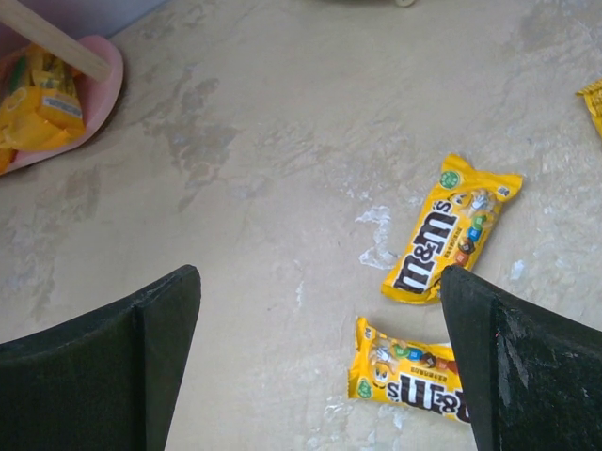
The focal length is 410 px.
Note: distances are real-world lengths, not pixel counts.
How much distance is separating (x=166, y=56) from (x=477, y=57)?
0.41m

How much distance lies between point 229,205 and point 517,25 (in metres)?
0.33

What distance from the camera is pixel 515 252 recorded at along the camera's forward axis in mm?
305

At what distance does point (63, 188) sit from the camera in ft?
1.99

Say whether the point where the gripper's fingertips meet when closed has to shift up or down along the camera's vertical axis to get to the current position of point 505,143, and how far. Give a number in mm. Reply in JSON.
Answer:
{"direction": "up", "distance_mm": 86}

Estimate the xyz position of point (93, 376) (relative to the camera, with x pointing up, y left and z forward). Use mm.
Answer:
(-30, 41, 82)

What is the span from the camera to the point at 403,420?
0.31 m

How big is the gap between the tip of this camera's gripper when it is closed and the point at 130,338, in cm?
7.1

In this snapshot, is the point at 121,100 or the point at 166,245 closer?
the point at 166,245

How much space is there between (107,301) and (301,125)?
0.31 metres

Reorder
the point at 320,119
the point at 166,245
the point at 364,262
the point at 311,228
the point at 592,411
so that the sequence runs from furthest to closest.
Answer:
1. the point at 166,245
2. the point at 320,119
3. the point at 311,228
4. the point at 364,262
5. the point at 592,411

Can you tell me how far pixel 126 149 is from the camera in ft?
1.84

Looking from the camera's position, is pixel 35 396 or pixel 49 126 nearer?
pixel 35 396

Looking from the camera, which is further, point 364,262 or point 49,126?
point 49,126

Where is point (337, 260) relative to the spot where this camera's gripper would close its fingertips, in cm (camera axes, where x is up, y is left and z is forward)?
(-1.5, -2.6, 22.5)

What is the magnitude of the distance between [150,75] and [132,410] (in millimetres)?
566

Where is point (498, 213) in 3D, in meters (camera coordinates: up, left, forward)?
(0.009, -0.154, 0.309)

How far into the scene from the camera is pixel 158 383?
0.369 ft

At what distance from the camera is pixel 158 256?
48.2 cm

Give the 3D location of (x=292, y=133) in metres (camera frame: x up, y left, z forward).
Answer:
(0.097, 0.009, 0.437)

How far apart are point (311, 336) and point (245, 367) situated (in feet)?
0.25

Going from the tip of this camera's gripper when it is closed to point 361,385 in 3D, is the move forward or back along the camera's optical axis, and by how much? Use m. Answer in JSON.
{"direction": "forward", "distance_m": 0.170}

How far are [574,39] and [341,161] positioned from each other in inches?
8.66

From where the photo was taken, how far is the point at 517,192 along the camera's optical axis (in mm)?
315

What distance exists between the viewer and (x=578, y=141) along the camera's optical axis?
30.3 centimetres

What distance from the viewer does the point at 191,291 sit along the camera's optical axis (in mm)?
142

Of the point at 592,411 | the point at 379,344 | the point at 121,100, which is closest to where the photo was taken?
the point at 592,411
